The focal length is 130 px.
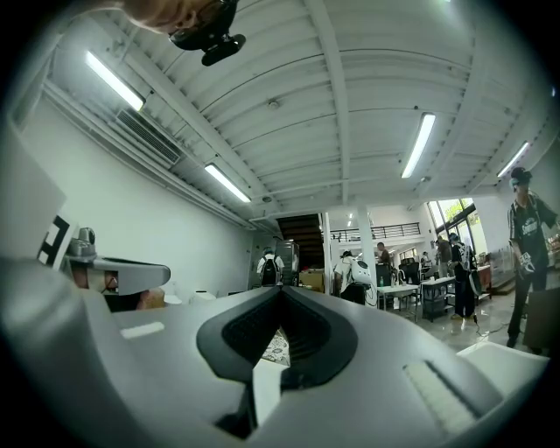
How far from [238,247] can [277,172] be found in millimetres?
2687

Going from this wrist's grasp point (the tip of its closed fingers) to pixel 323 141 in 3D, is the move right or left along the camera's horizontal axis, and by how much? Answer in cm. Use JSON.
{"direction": "right", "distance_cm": 57.0}

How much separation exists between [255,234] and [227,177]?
122.10 inches

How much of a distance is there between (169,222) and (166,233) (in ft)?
0.703

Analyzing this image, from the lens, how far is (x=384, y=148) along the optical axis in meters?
1.556

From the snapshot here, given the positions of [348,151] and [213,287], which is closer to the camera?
[348,151]

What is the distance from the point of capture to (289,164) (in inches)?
83.89

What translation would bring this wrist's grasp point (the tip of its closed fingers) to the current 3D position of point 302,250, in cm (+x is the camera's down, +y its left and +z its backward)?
(89.8, -62.4, -407.0)

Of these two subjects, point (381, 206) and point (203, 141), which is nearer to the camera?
point (203, 141)

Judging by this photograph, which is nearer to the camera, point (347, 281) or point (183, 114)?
point (183, 114)

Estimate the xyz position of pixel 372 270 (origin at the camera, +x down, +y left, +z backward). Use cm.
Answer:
(94.8, -170.1, -215.8)

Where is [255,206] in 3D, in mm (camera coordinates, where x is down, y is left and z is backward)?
(-406, 750, -3459)

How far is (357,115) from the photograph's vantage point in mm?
1220

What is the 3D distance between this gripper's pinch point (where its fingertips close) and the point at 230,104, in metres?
1.891

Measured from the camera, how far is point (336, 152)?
1807 millimetres

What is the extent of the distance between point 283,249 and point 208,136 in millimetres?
2791

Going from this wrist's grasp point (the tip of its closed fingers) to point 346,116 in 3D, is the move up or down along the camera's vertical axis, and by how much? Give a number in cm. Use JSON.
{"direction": "up", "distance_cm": 119.4}

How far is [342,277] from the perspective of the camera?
1.774m

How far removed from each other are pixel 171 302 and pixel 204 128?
259.9cm

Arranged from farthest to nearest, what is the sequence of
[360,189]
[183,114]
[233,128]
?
[360,189], [233,128], [183,114]

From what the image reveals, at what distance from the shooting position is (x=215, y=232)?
10.546ft

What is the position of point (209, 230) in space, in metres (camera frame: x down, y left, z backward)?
(0.232, 1.840, -3.046)

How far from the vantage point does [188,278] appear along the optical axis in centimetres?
230.7

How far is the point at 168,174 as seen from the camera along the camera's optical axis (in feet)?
5.914

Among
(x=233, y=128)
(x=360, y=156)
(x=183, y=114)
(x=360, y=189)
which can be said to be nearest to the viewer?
(x=183, y=114)

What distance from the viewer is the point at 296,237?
401.7 centimetres

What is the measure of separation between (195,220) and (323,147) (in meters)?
2.960
